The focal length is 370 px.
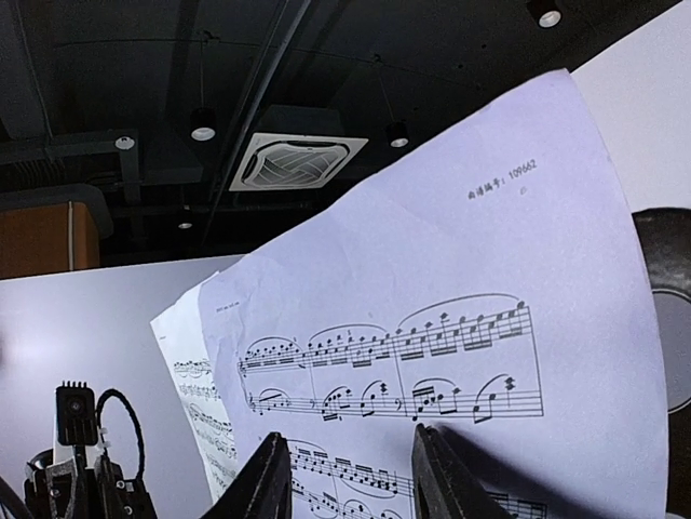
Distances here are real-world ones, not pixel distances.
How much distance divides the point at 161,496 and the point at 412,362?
89.4cm

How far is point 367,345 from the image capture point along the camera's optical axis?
111 mm

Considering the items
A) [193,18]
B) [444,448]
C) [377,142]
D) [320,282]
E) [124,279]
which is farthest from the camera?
[377,142]

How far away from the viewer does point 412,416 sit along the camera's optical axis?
0.096 m

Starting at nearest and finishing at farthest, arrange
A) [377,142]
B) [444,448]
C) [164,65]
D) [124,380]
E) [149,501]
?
[444,448] < [149,501] < [124,380] < [164,65] < [377,142]

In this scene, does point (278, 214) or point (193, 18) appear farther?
point (278, 214)

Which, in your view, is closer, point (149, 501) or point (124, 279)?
point (149, 501)

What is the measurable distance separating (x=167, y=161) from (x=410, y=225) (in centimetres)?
344.0

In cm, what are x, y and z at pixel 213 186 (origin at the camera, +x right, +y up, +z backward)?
(-126.7, 67.0, -328.7)

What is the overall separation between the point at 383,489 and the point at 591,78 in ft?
1.700

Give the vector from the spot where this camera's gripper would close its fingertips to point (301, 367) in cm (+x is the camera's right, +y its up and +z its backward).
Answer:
(-1.9, 1.1, -4.3)

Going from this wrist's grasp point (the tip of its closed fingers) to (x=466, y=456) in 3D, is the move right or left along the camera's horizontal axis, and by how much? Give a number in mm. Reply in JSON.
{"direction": "right", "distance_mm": 29}

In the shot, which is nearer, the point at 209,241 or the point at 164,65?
the point at 164,65

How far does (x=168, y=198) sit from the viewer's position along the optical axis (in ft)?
11.153

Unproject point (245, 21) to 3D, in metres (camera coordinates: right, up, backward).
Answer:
(-0.704, 1.636, -2.128)

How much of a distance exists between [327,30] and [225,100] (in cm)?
104.8

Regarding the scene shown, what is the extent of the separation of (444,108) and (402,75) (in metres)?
0.794

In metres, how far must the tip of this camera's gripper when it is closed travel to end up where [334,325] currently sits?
0.042

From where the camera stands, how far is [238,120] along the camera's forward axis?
2.499m

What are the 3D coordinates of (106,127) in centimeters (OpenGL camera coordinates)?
(-204.4, 110.5, -253.1)

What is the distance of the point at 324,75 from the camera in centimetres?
274.3

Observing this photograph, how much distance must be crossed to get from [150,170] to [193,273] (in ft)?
8.464

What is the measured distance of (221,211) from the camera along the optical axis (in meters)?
3.562

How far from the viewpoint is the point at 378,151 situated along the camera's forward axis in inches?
155.04

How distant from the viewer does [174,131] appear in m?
2.922

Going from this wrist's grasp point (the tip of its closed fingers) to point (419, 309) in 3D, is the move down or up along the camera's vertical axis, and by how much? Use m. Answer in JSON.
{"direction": "up", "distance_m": 0.038}

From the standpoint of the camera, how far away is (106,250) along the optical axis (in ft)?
11.416
